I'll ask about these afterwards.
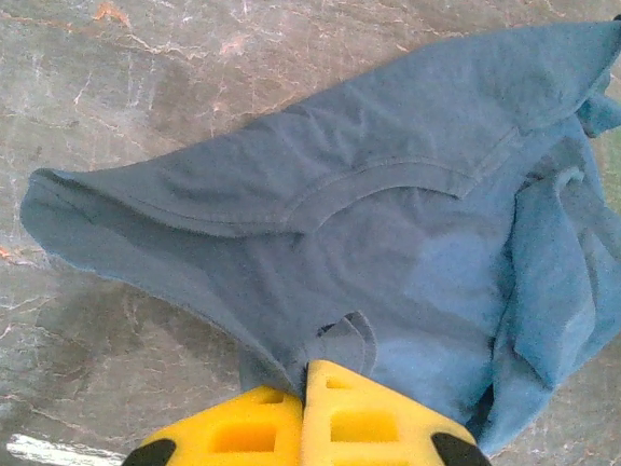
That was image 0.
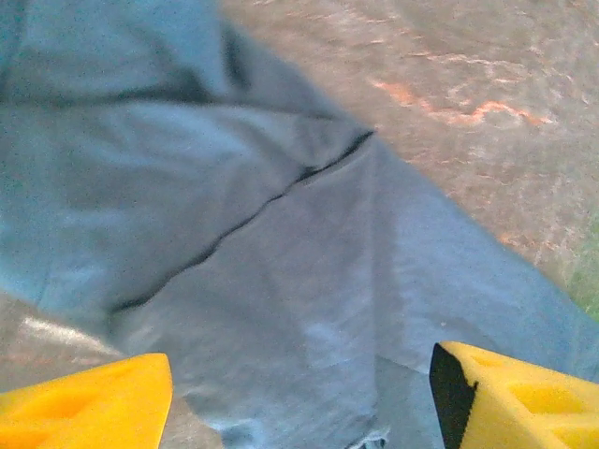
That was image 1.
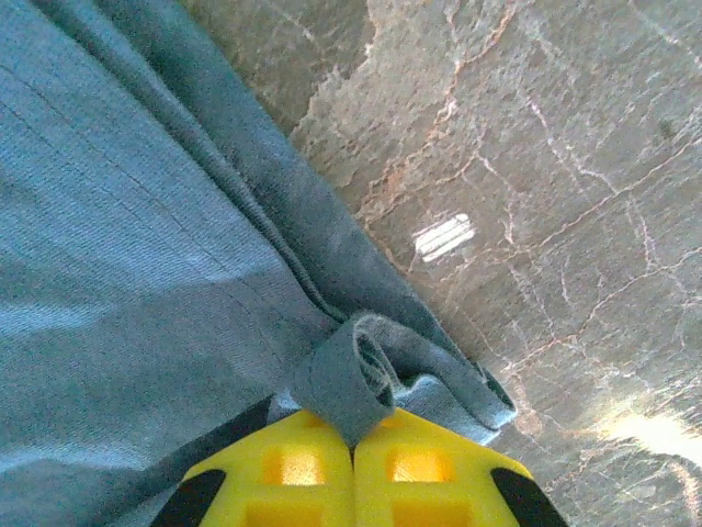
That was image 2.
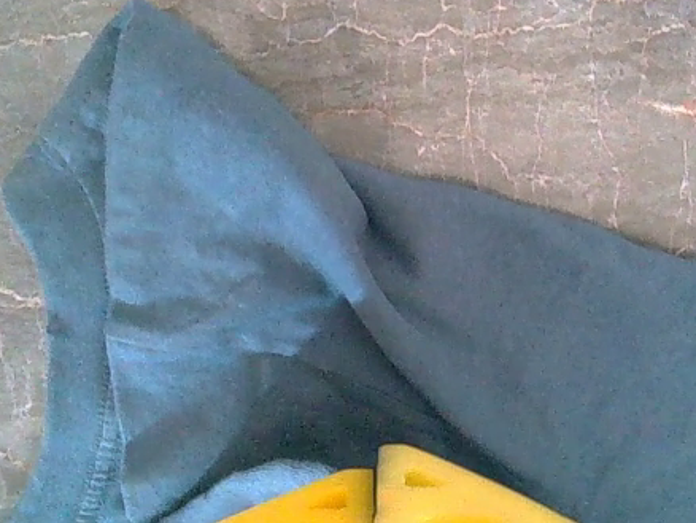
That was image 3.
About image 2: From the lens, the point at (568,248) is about 10.9 centimeters away.
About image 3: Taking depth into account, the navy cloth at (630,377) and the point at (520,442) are 4.3 centimeters apart.
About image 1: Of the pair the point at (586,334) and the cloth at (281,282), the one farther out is the point at (586,334).
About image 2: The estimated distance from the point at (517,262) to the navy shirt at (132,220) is 8.9 centimeters.
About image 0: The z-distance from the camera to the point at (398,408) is 6.8 centimeters.
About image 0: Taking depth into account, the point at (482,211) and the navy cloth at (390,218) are 9.3 centimeters apart.
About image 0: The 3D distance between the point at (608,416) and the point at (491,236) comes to 27.0 centimeters.
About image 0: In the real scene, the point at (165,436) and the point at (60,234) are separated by 16.4 centimeters, point to point.
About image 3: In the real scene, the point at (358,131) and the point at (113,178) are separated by 6.9 centimeters, point to point.
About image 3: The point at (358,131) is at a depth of 18.0 centimeters.
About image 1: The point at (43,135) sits 15.3 centimeters from the camera.
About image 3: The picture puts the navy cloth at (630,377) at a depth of 20.7 centimeters.
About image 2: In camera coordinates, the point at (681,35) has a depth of 8.8 centimeters.
